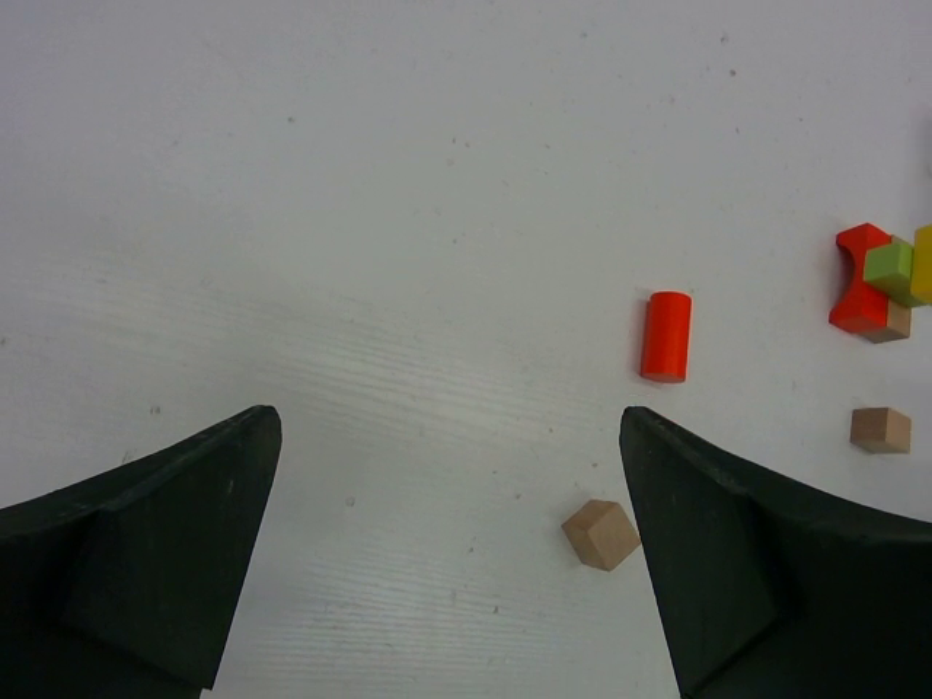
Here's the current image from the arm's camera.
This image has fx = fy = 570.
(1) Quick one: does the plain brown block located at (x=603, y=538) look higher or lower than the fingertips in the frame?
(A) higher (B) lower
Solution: (B)
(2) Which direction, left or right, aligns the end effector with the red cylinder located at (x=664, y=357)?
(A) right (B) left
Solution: (A)
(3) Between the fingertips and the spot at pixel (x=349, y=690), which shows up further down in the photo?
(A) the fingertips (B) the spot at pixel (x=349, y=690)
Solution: (B)
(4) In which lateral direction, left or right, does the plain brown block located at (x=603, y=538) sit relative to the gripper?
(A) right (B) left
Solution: (A)
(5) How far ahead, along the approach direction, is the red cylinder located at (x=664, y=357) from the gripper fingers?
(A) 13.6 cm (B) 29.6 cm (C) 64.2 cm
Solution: (A)
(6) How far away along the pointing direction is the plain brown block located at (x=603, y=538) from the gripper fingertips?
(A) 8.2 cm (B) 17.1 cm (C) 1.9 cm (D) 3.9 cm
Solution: (D)
